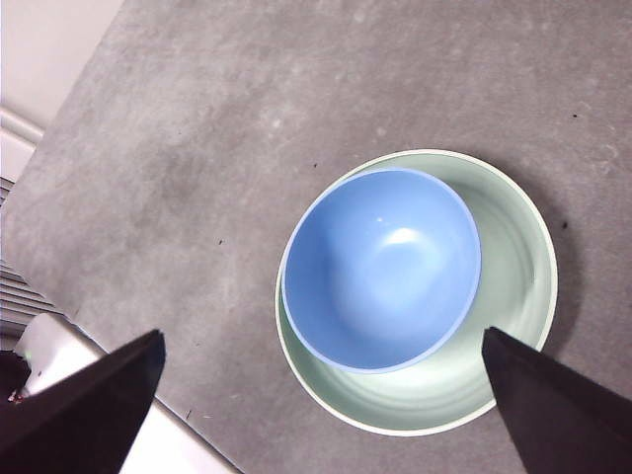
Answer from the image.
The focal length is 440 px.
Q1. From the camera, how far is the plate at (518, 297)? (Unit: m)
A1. It's roughly 0.289 meters from the lens.

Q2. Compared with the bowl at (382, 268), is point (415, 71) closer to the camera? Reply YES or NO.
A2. NO

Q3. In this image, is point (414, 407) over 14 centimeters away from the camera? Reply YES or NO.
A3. YES

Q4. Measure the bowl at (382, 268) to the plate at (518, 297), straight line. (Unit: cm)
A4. Roughly 9.8 centimeters in a straight line.

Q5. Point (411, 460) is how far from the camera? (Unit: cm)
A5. Roughly 28.9 centimeters.

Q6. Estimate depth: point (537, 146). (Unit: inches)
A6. Roughly 12.6 inches from the viewpoint.

